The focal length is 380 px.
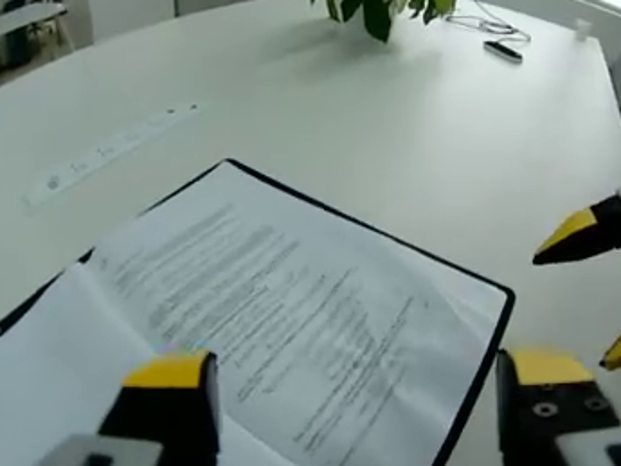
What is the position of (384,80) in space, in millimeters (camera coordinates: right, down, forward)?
(121, -256, 591)

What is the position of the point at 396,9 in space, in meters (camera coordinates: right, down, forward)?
(0.179, -0.480, 0.702)

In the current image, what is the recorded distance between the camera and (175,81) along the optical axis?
0.580 meters

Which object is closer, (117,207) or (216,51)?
(117,207)

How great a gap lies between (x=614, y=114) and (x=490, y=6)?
1.187m

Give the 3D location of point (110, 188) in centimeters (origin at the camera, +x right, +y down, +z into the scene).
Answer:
(-22.0, -4.2, 37.3)

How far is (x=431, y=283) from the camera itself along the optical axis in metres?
0.273

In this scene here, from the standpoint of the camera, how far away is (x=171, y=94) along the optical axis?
54.1cm

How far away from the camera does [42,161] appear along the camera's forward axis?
41.2 centimetres

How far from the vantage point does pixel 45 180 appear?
383 mm

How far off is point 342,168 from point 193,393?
0.338 meters

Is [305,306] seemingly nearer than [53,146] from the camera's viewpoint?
Yes

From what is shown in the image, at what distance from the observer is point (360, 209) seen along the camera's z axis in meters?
0.354

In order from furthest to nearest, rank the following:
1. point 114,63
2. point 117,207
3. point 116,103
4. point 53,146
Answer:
point 114,63
point 116,103
point 53,146
point 117,207

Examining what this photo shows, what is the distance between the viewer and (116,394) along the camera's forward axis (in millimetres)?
212

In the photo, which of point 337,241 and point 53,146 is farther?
point 53,146

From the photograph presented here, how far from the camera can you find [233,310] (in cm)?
26.3

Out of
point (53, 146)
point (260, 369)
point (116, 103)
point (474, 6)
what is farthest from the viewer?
point (474, 6)

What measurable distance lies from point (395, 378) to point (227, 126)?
0.368 meters

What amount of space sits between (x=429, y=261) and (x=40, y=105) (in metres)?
0.692

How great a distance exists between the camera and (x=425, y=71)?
630 millimetres

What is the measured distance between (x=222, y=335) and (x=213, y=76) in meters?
0.493

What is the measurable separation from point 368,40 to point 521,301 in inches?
27.28
